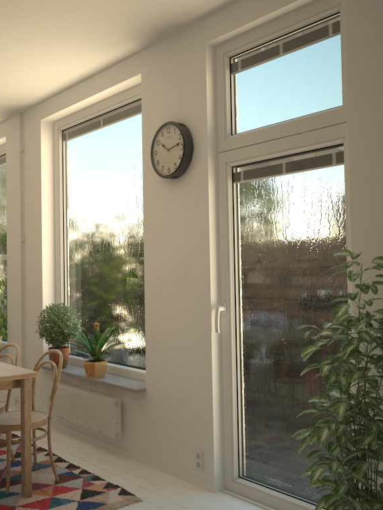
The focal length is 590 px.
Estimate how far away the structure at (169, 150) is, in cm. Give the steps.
Endpoints: (171, 121), (171, 178)
Actual size ≈ 37.3 cm
Size in the image = 178 - 121 = 57 px
Distance from the camera = focal length · actual size / size in the image = 590 · 37.3 / 57 = 386.1 cm
